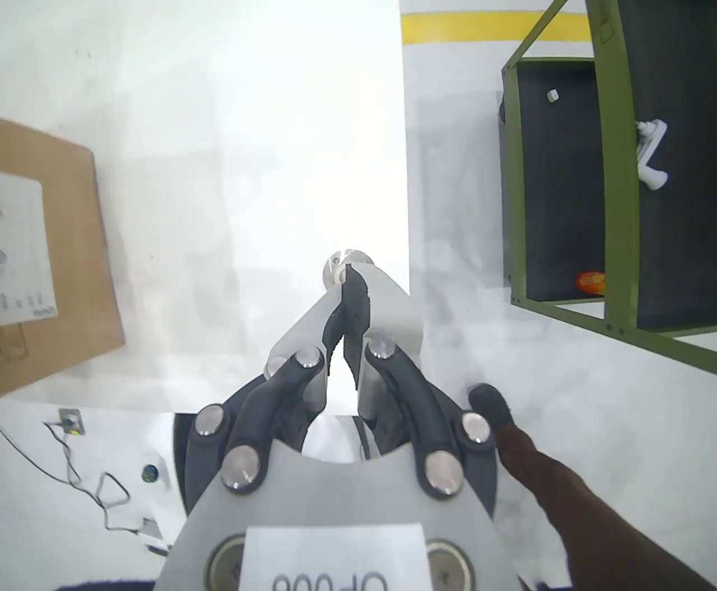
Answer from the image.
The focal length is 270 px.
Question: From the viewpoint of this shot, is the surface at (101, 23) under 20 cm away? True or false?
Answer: false

